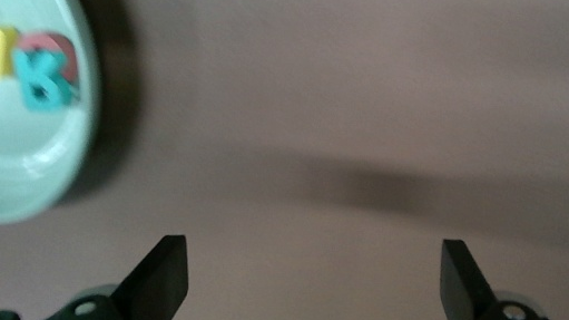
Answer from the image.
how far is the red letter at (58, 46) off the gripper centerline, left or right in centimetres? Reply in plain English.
Centering the tool tip on the red letter at (58, 46) calls for a sideways translation of 14 centimetres to the left.
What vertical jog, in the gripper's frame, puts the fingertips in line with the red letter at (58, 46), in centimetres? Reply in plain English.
For the arm to point straight at the red letter at (58, 46), its up/down shift in the tool frame is 8 centimetres up.
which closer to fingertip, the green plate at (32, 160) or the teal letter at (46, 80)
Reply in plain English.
Between the green plate at (32, 160) and the teal letter at (46, 80), the end effector is closest to the teal letter.
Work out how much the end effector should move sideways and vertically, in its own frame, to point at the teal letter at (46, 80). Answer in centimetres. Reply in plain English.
Aligning the claw with the teal letter at (46, 80) in the gripper frame takes 15 centimetres to the left and 7 centimetres up.
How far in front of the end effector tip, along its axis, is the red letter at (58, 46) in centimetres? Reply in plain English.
To be level with the red letter at (58, 46), the gripper must still advance 7 centimetres.
